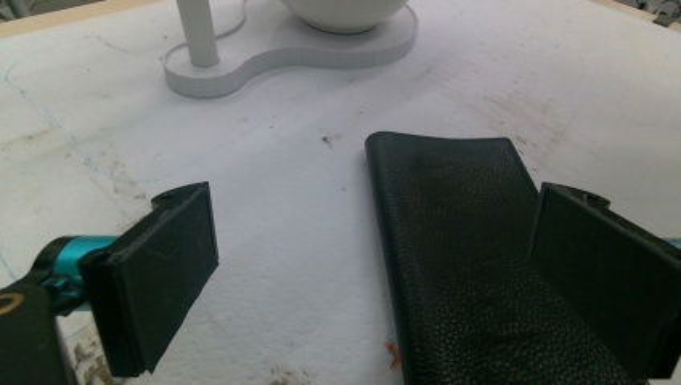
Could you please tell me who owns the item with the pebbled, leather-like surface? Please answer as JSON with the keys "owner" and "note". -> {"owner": null, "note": "The photo can't show who owns it, so I can't tell."}
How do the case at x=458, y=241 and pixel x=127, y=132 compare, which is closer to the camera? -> the case at x=458, y=241
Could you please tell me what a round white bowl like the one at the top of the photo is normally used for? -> A bowl is normally used for holding food or other small items.
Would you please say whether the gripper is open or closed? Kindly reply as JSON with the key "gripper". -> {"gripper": "open"}
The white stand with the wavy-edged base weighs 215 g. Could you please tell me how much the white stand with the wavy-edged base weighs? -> The white stand with the wavy-edged base weighs 215 g.
